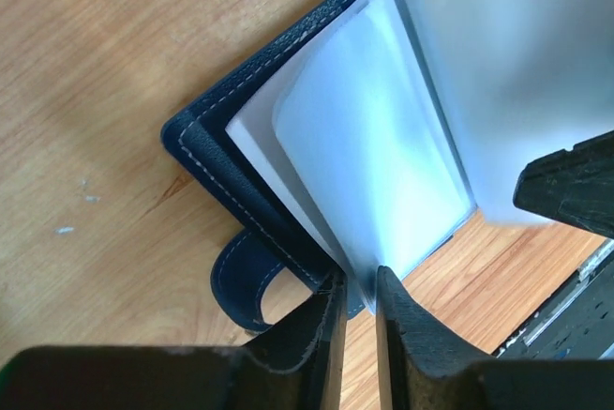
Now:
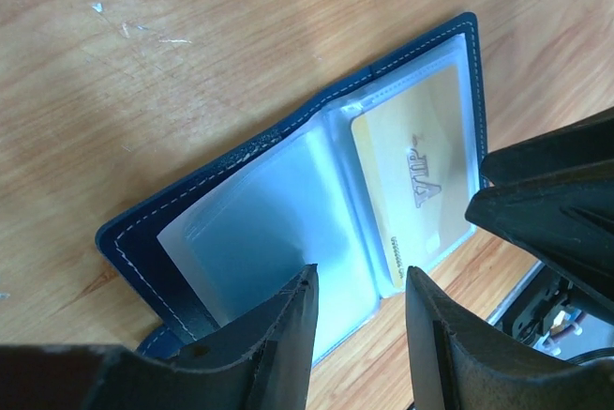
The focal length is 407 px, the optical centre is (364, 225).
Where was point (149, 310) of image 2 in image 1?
[228, 214]
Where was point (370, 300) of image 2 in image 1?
[462, 207]
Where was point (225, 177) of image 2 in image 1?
[284, 61]
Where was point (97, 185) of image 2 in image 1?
[154, 82]
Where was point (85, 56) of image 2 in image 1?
out of view
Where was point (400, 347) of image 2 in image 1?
[506, 262]
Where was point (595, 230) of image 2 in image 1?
moved
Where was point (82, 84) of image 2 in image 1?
out of view
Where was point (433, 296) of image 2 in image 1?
on the gripper
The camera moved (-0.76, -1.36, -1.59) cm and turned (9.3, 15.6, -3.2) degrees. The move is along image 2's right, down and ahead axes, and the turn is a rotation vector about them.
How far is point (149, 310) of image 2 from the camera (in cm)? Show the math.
In image 1: (228, 214)
Lens distortion: small
With the camera's turn undone = (228, 214) rotated by (-9.3, -15.6, 3.2) degrees = (86, 272)
Shift in x = 86 - 149 = -63 px
Pixels from centre = 86 - 364 = -278 px
Depth = (focal length × move right - pixels from centre × move ahead) / shift = (407 × (-0.76) - (-278) × (-1.59)) / (-63) = (-309.32 - 442.02) / (-63) = -751.34 / (-63) = 11.9 cm
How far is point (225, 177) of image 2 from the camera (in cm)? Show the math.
In image 1: (284, 61)
Lens distortion: small
With the camera's turn undone = (284, 61) rotated by (-9.3, -15.6, 3.2) degrees = (175, 115)
Shift in y = 115 - 177 = -62 px
Pixels from centre = 115 - 225 = -110 px
Depth = (focal length × move down - pixels from centre × move ahead) / shift = (407 × (-1.36) - (-110) × (-1.59)) / (-62) = (-553.52 - 174.9) / (-62) = -728.42 / (-62) = 11.7 cm
